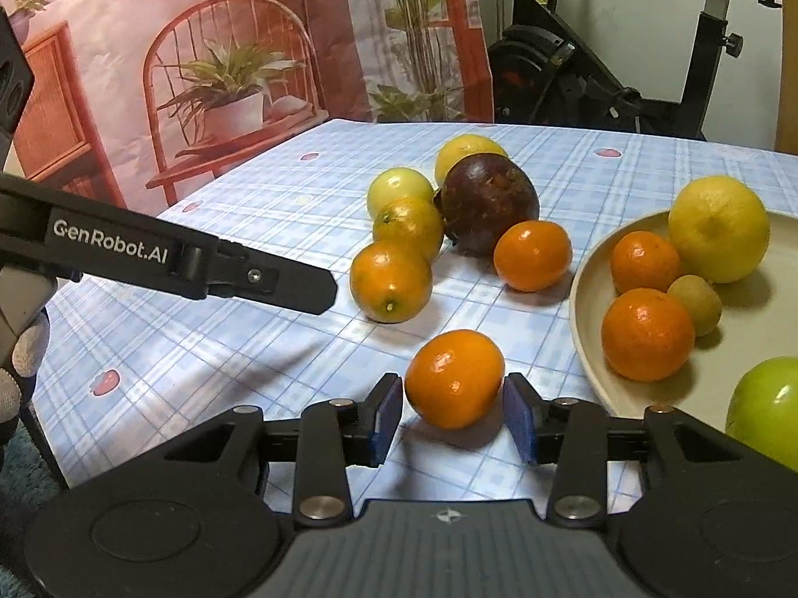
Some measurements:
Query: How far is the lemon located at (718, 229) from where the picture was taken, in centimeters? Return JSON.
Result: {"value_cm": 17.1}
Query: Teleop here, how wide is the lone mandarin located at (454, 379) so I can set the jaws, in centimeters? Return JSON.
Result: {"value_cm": 3.5}
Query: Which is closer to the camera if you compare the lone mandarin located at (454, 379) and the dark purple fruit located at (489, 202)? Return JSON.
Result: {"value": "lone mandarin"}
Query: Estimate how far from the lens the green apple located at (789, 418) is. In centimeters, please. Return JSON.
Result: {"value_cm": 9.2}
